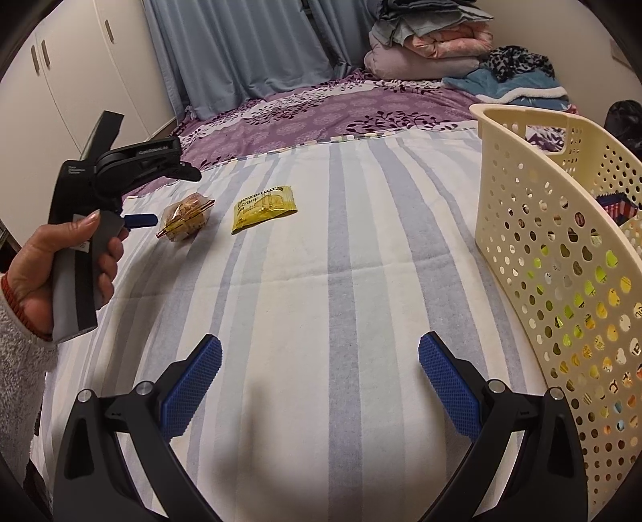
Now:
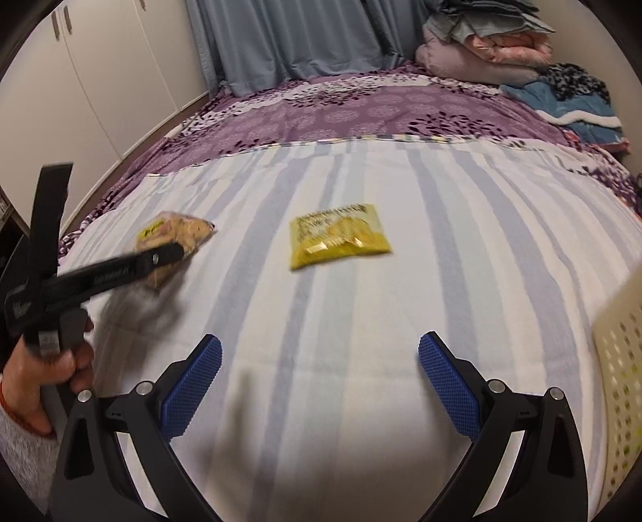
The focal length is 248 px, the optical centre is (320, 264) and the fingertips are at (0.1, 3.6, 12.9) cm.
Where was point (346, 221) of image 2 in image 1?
[267, 197]
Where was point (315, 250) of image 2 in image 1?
[246, 217]
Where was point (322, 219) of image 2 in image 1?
[252, 199]
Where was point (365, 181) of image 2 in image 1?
[290, 173]
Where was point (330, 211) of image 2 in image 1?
[258, 193]
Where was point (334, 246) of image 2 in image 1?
[257, 213]
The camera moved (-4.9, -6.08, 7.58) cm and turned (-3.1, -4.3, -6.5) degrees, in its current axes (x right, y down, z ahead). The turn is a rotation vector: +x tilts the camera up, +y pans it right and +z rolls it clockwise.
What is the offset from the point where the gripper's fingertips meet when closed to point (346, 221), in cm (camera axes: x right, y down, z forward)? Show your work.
Match in image 1: (267, 197)
Lens distortion: small
Corrected for the turn = (267, 197) rotated by (3.1, 4.3, 6.5) degrees = (294, 179)
Disparity in x = 294 - 346 = -52 px
Pixels from centre = 294 - 320 = -26 px
Depth = (focal length * move right - pixels from centre * move ahead) / disparity = (248 * (-4.9) - (-26) * 7.58) / (-52) = (-1215.2 - (-197.08)) / (-52) = -1018.12 / (-52) = 19.6 cm
Right of the camera = (x - centre x) * depth / focal length = (346 - 320) * 19.6 / 248 = 2.1 cm
Down from the camera = (y - centre y) * depth / focal length = (221 - 264) * 19.6 / 248 = -3.4 cm
Offset = (right, down, depth) - fingertips = (2.1, -3.4, 19.6) - (0.1, 3.6, 12.9) = (2.0, -7.0, 6.7) cm
Between the fingers? no
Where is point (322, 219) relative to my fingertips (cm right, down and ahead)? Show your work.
Match in image 1: (252, 199)
Lens distortion: too large to triangulate
Depth by eye ≈ 19.3 cm
Right of the camera = (x - centre x) * depth / focal length = (322 - 320) * 19.3 / 248 = 0.2 cm
Down from the camera = (y - centre y) * depth / focal length = (219 - 264) * 19.3 / 248 = -3.5 cm
Offset = (right, down, depth) - fingertips = (0.2, -3.5, 19.3) - (0.1, 3.6, 12.9) = (0.1, -7.1, 6.4) cm
Between the fingers? no
